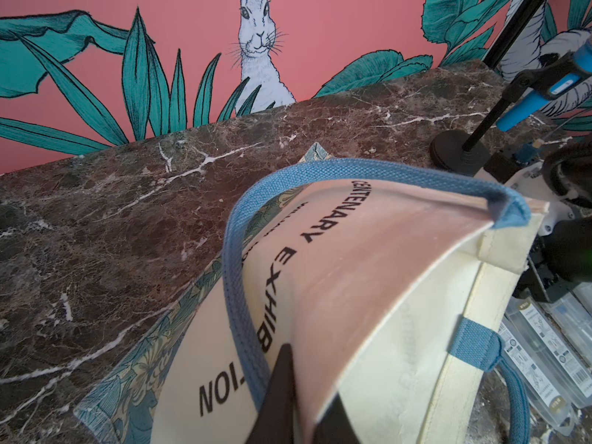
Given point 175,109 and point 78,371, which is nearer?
point 78,371

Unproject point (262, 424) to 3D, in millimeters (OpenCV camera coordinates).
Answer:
(-8, 46, 62)

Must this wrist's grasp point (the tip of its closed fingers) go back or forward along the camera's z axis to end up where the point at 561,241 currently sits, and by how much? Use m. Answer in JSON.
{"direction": "forward", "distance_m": 0.115}

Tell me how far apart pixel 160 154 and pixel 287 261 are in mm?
435

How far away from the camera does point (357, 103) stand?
546 mm

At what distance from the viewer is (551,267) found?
22.4 centimetres

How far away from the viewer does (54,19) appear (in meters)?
0.302

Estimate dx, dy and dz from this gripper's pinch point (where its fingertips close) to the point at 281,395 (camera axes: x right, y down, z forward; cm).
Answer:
(-0.6, -0.3, -2.6)

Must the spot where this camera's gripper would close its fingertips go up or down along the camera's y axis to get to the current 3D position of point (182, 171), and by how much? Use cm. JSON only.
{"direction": "up", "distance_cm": 13.1}

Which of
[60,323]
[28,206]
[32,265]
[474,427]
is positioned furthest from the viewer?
[28,206]

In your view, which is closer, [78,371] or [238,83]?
[78,371]

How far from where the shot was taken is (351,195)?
0.146m

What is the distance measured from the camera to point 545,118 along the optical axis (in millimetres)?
561

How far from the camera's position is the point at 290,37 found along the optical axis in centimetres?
43.1

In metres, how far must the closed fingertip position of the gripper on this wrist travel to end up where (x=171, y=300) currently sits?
0.302

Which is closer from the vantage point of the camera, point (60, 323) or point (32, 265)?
point (60, 323)

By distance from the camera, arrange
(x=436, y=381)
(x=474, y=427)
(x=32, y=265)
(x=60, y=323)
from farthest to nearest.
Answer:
(x=32, y=265) > (x=60, y=323) > (x=474, y=427) > (x=436, y=381)

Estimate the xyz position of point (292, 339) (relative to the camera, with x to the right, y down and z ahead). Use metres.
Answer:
(-0.001, 0.039, 0.091)

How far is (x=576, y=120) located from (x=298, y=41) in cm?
68.0

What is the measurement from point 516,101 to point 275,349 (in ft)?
1.705

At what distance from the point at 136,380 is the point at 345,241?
0.323m

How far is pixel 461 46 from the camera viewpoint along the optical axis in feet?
2.010

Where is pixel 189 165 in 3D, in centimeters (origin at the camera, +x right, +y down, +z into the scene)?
(-18.9, -9.4, 44.3)

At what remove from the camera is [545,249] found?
0.224 m

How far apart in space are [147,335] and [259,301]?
0.288 m

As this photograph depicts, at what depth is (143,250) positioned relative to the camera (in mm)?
370

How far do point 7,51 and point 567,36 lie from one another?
1.017 m
